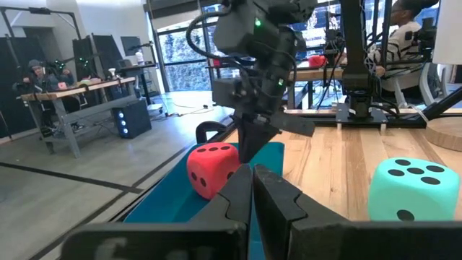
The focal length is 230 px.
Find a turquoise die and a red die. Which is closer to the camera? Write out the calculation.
Turquoise die: at (414, 185), depth ≈ 26.2 cm
Red die: at (214, 163), depth ≈ 39.4 cm
Comparison: 26.2 < 39.4
Answer: turquoise die
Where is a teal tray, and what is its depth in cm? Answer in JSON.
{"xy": [172, 203], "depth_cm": 39.1}
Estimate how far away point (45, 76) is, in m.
2.859
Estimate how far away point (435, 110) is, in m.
0.567
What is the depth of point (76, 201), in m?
2.044
